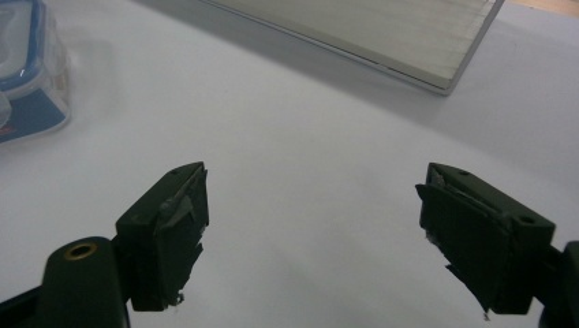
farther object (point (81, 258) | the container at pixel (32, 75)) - The container at pixel (32, 75)
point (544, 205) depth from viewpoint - 185 millimetres
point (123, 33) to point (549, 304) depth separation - 236 millimetres
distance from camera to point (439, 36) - 271 millimetres
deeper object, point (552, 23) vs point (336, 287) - Point (552, 23)
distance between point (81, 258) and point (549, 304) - 99 millimetres
